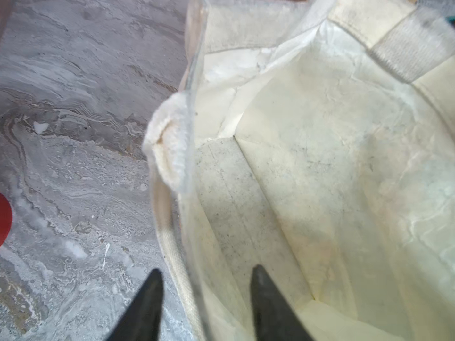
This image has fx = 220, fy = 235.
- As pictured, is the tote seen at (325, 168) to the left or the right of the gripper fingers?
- Right.
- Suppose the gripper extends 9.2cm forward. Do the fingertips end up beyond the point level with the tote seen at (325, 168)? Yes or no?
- No.
